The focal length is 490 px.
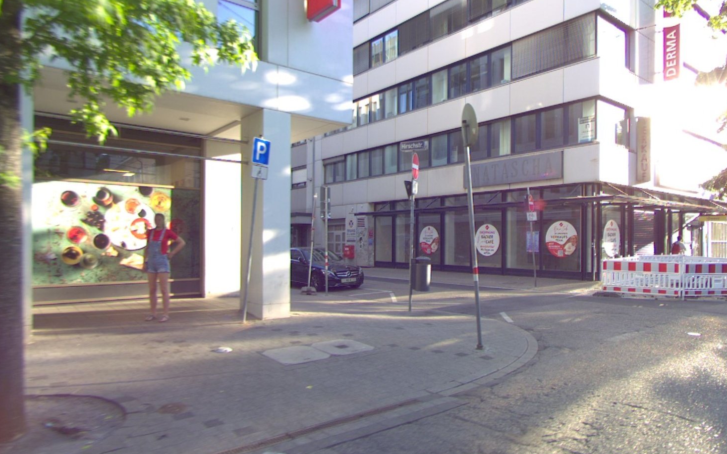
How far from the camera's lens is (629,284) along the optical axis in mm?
14303

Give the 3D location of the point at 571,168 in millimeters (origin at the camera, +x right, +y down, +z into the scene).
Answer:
(7915, -2136, 18381)

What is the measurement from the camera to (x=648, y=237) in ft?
68.8

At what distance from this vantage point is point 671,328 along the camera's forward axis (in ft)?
27.4

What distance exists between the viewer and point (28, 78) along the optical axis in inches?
163

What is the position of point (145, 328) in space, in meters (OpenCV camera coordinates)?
(-3.49, 1.58, 8.04)

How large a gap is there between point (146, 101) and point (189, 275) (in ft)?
26.4

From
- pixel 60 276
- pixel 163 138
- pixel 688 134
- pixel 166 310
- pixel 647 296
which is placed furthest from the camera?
pixel 688 134

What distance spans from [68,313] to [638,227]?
20.4 meters

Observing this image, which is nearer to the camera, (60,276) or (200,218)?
(60,276)

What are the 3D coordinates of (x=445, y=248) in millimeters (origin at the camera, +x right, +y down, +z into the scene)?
(4120, 1017, 24306)

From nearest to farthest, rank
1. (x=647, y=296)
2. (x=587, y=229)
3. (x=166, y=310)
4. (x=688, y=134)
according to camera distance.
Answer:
(x=166, y=310)
(x=647, y=296)
(x=587, y=229)
(x=688, y=134)

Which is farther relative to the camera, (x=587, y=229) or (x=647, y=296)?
(x=587, y=229)

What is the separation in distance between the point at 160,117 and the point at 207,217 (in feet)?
8.22

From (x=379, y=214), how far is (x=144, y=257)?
61.0ft

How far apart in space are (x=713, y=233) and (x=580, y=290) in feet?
52.3

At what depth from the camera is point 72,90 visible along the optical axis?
495 centimetres

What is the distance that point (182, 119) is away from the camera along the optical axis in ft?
35.7

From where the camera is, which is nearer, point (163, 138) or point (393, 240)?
point (163, 138)

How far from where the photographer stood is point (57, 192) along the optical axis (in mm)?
10498

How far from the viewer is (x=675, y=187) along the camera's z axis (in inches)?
843

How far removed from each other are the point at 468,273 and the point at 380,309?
11688mm

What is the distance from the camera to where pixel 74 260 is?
10629mm
